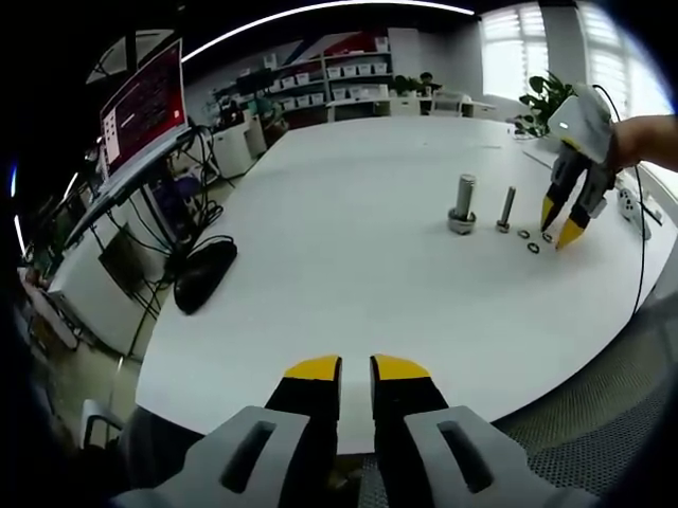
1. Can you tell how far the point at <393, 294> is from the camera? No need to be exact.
Roughly 200 mm
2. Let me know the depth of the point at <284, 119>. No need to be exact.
Roughly 3935 mm
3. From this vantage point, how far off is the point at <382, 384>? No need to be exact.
Roughly 76 mm
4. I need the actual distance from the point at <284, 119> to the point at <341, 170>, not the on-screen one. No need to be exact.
Roughly 4656 mm
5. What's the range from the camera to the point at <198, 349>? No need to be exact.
Roughly 176 mm
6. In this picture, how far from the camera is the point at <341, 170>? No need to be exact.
Roughly 433 mm
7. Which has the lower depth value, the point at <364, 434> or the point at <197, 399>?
The point at <364, 434>
